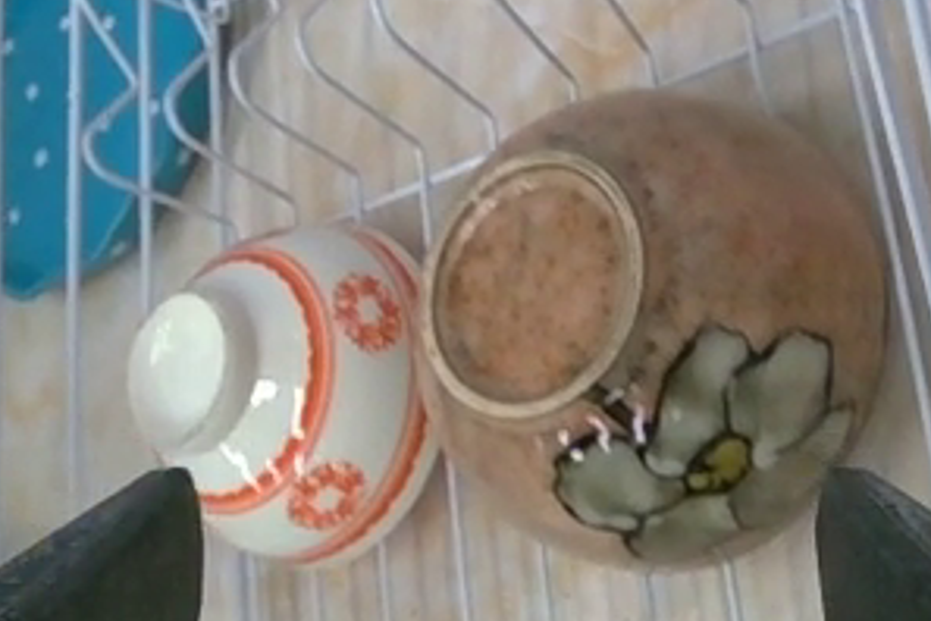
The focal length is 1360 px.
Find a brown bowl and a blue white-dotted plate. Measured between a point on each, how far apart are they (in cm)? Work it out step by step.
Brown bowl: pixel (650, 340), depth ≈ 30.7 cm
Blue white-dotted plate: pixel (32, 105), depth ≈ 60.5 cm
Gap across the image ≈ 27.2 cm
Depth gap = 60.5 − 30.7 = 29.8 cm
Distance = √(gap across the image² + depth gap²) = √(27.2² + 29.8²) = 40.3 cm
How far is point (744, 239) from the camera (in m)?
0.312
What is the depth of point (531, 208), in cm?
33.2
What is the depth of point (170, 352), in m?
0.408
